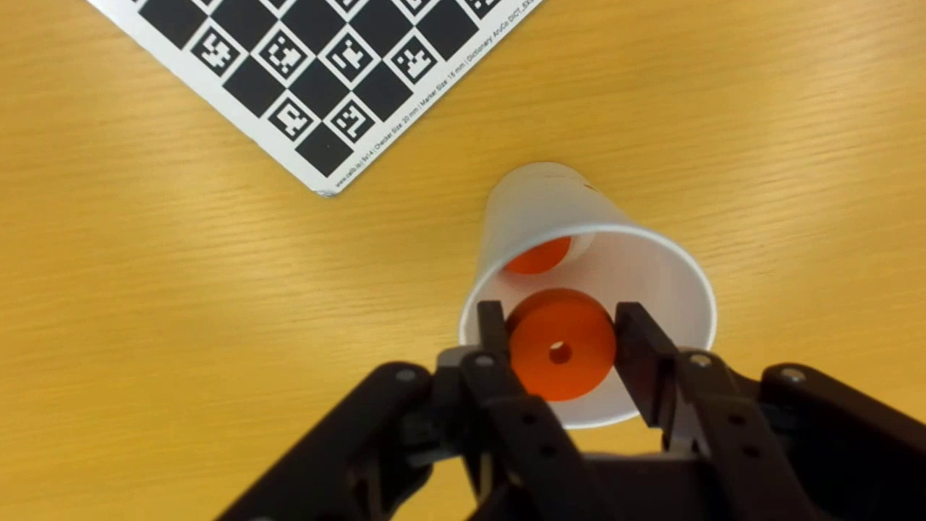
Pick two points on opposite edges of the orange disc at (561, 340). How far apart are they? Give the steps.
Actual size ≈ 3.6 cm
Endpoints: (555, 288), (569, 398)
Size in pixels = √((569 - 555)² + (398 - 288)²) = 111 px
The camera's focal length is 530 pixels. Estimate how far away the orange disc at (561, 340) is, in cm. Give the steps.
Depth = focal length × actual size / size in pixels = 530 × 3.6 / 111 = 17.2 cm
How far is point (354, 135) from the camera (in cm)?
25.0
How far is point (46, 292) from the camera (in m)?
0.295
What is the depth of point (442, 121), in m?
0.256
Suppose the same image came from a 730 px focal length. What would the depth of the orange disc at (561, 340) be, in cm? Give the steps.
Depth = focal length × actual size / size in pixels = 730 × 3.6 / 111 = 23.7 cm
